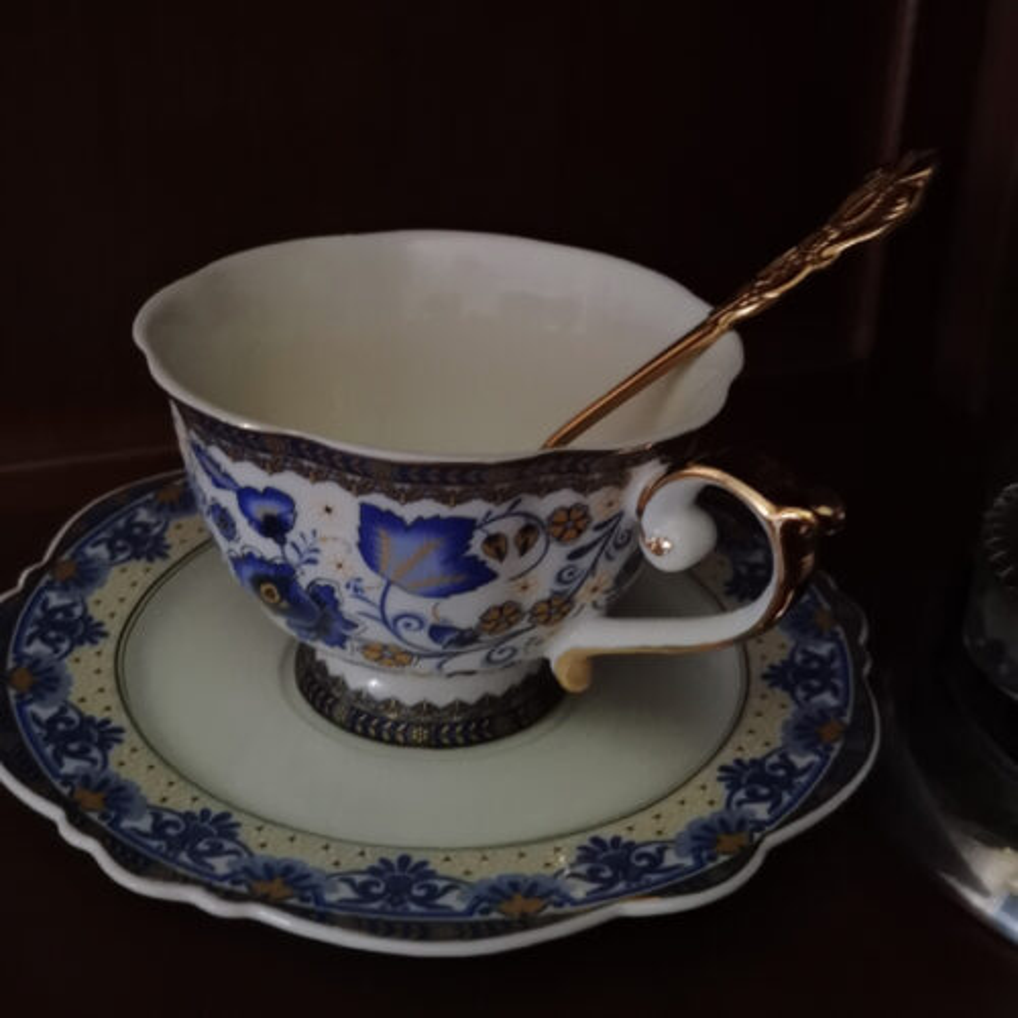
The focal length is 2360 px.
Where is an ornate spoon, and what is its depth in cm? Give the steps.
Position in the image: (778, 275)
Opposite edges: (542, 446), (933, 161)
Apparent span = sqrt((933 - 542)**2 + (446 - 161)**2) = 484 px
Physical span ~ 7.9 cm
Depth = focal length * physical span / apparent span = 2360 * 7.9 / 484 = 38.5 cm
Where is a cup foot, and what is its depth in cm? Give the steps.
Position in the image: (424, 713)
Opposite edges: (302, 695), (554, 705)
Apparent span = sqrt((554 - 302)**2 + (705 - 695)**2) = 252 px
Physical span ~ 4.2 cm
Depth = focal length * physical span / apparent span = 2360 * 4.2 / 252 = 39.3 cm
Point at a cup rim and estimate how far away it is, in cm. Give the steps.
Position in the image: (163, 377)
Opposite edges: (133, 334), (731, 377)
Apparent span = sqrt((731 - 133)**2 + (377 - 334)**2) = 600 px
Physical span ~ 9.9 cm
Depth = focal length * physical span / apparent span = 2360 * 9.9 / 600 = 38.9 cm
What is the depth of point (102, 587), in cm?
42.2
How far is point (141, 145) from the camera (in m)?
0.446
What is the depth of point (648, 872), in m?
0.359
